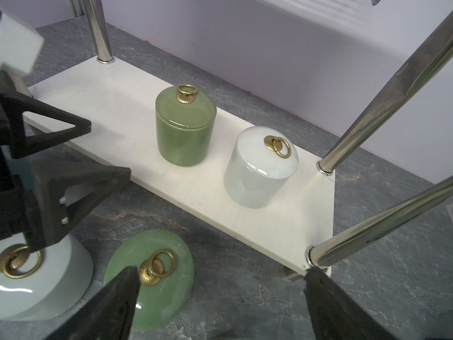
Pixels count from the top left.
To shrink the gap between the green canister at x=186, y=109 and the glossy white ceramic canister at x=37, y=297, which way in the picture should the green canister at x=186, y=109 be slid, left or right?
left
Quick one: tapping the glossy white ceramic canister at x=37, y=297 to move it farther from the green canister at x=186, y=109. right or left side, as seen in the image?
right
